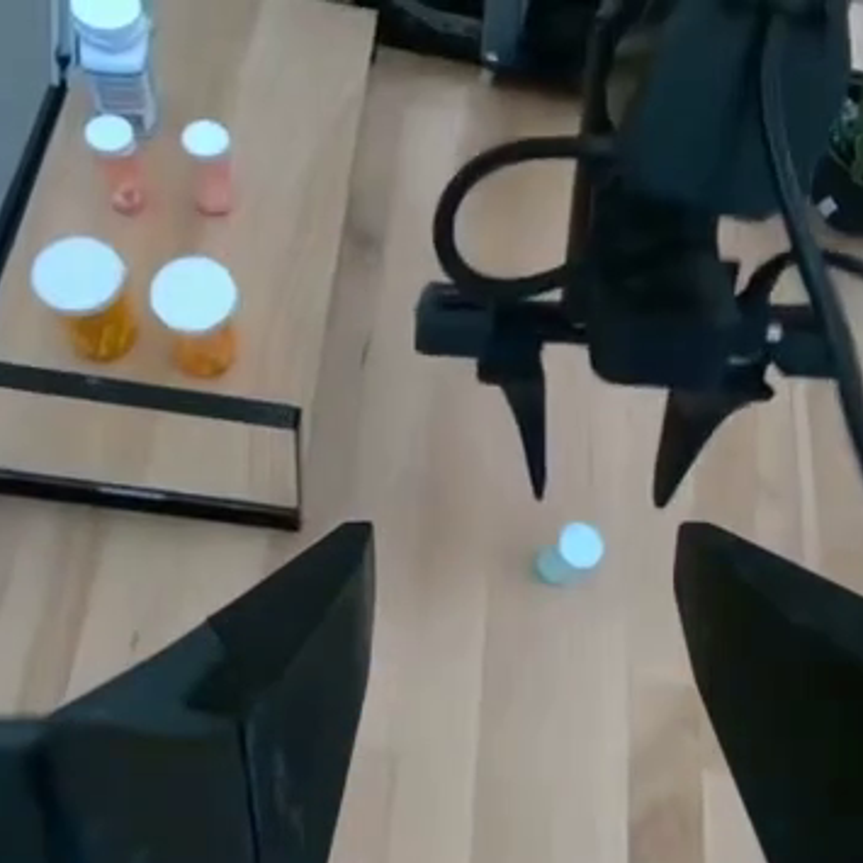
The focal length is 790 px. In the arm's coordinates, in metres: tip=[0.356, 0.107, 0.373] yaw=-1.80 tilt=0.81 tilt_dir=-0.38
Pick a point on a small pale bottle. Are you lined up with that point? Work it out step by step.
Small pale bottle: pixel (108, 132)
Spot straight below the gripper: (358, 738)
Gap right in the picture ≈ -0.165 m
Gap up in the picture ≈ 0.314 m
Picture right, in the arm's axes = (cos(yaw), sin(yaw)) = (cos(-1.80), sin(-1.80)) = (-0.227, -0.974)
Picture up, in the arm's axes = (-sin(yaw), cos(yaw)) = (0.974, -0.227)
Move = gap right × picture right + gap up × picture up = -0.165 × (-0.227, -0.974) + 0.314 × (0.974, -0.227) = (0.343, 0.089) m
Goal = tip + move = (0.356, 0.107) + (0.343, 0.089) = (0.699, 0.196) m
Distance to move = √(0.343² + 0.089²) = 0.354 m
Lined up (within 0.02 m)? 0.354 ≥ 0.02, so no
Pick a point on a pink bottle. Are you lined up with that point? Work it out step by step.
Pink bottle: pixel (205, 137)
Spot straight below the gripper: (358, 738)
Gap right in the picture ≈ -0.112 m
Gap up in the picture ≈ 0.321 m
Picture right, in the arm's axes = (cos(yaw), sin(yaw)) = (cos(-1.80), sin(-1.80)) = (-0.227, -0.974)
Picture up, in the arm's axes = (-sin(yaw), cos(yaw)) = (0.974, -0.227)
Move = gap right × picture right + gap up × picture up = -0.112 × (-0.227, -0.974) + 0.321 × (0.974, -0.227) = (0.338, 0.036) m
Goal = tip + move = (0.356, 0.107) + (0.338, 0.036) = (0.694, 0.143) m
Distance to move = √(0.338² + 0.036²) = 0.340 m
Lined up (within 0.02 m)? 0.340 ≥ 0.02, so no
